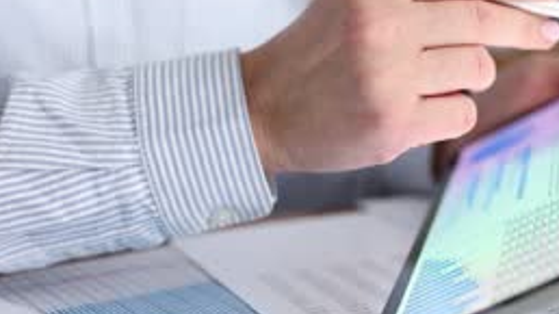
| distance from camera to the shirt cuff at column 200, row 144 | 79.9cm |
